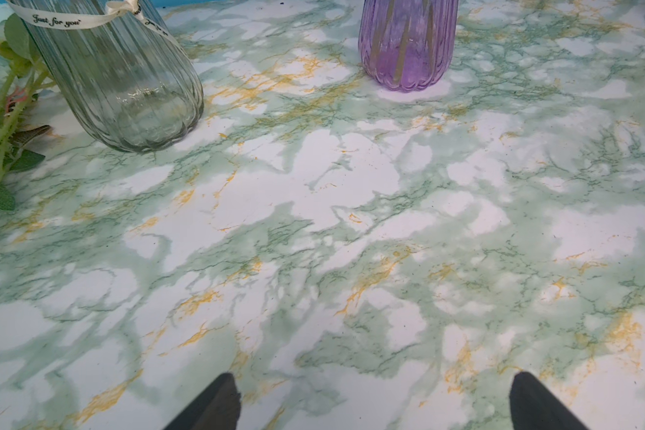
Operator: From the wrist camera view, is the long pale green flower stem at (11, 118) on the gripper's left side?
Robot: Yes
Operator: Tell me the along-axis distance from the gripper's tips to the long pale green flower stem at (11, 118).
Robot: Approximately 219 mm
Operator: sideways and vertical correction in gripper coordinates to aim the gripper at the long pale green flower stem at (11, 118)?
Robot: Left: 306 mm / up: 22 mm
